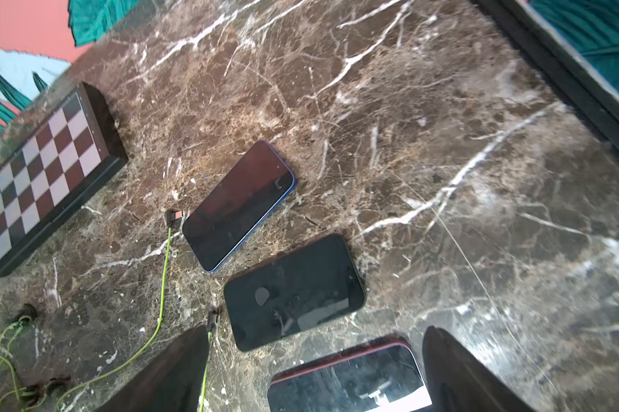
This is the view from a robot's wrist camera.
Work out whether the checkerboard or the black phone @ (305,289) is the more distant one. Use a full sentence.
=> Seen from the camera, of the checkerboard and the black phone @ (305,289) the further one is the checkerboard.
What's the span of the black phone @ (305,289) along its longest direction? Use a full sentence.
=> Lengthwise, the black phone @ (305,289) comes in at around 145 mm.
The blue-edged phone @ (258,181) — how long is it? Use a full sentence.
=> The span of the blue-edged phone @ (258,181) along its longest direction is 146 mm.
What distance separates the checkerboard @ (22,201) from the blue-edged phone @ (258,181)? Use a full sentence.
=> Taking depth into account, the checkerboard @ (22,201) and the blue-edged phone @ (258,181) are 379 mm apart.
